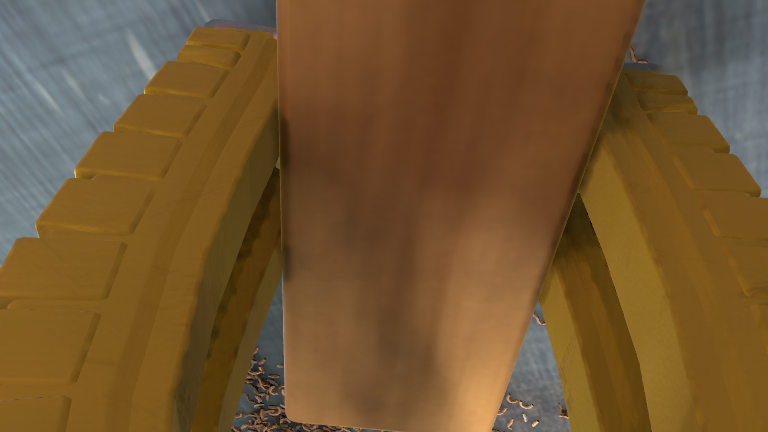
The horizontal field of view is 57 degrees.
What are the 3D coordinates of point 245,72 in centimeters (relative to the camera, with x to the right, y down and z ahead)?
(-2.4, -2.4, 12.0)

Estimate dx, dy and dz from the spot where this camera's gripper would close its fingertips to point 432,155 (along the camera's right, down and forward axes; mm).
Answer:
(0, 3, -28)

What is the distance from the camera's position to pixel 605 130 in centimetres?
11.7

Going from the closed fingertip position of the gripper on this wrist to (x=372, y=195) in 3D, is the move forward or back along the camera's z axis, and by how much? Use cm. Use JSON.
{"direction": "back", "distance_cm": 2.2}

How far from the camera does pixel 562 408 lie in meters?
0.301

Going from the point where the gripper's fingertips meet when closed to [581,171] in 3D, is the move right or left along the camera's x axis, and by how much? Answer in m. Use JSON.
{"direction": "right", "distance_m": 0.025}

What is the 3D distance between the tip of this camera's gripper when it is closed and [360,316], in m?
0.037

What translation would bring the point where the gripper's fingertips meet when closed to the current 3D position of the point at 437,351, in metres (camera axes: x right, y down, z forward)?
(0.004, 0.043, 0.008)

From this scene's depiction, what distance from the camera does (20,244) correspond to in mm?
83

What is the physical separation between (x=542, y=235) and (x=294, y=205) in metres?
0.046

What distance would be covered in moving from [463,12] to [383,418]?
10.9cm

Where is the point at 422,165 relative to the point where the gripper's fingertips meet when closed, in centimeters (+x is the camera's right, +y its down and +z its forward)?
(-0.2, 0.5, -2.7)

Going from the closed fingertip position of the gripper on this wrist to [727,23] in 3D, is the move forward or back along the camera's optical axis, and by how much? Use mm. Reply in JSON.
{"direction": "forward", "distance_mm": 34}

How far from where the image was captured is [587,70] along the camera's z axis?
0.345 ft

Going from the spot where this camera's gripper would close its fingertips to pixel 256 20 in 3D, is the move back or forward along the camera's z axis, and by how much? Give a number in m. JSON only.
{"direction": "forward", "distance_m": 0.041}

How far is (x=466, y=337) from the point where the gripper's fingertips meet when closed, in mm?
41

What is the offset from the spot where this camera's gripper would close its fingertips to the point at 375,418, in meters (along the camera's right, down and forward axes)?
(-0.010, 0.064, 0.028)

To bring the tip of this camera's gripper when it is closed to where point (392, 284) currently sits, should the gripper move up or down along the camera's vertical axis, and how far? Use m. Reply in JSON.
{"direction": "down", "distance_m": 0.027}

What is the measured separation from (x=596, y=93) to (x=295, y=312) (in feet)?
0.249

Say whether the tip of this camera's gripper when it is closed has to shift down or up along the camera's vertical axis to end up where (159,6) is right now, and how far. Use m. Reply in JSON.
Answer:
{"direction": "up", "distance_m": 0.042}
